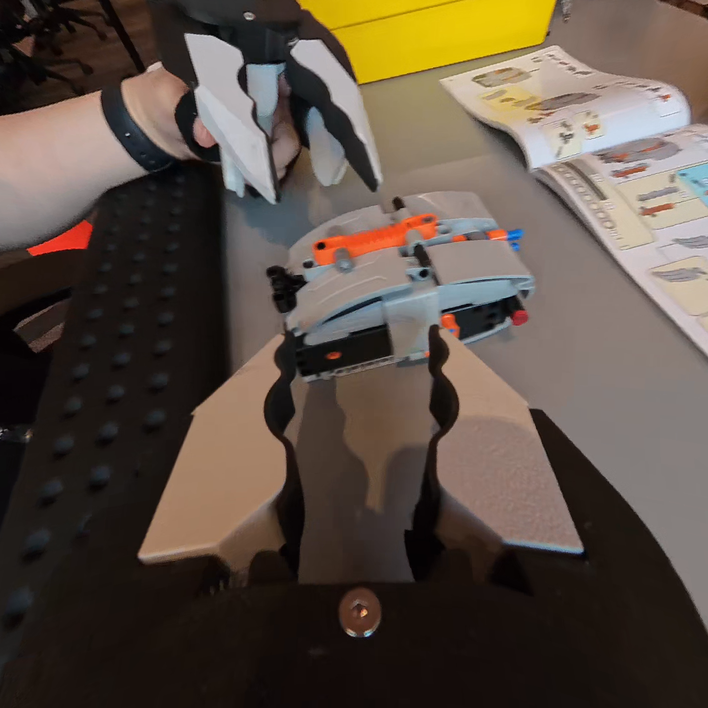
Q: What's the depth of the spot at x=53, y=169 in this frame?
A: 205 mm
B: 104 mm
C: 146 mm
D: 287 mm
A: D: 287 mm
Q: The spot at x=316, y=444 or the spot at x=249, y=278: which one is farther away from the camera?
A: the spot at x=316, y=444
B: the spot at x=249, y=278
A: B: the spot at x=249, y=278
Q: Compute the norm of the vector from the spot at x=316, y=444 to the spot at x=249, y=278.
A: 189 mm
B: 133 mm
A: B: 133 mm
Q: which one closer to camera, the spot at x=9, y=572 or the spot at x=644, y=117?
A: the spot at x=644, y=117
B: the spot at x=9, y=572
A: B: the spot at x=9, y=572
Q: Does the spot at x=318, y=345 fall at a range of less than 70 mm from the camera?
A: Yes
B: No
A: B: No
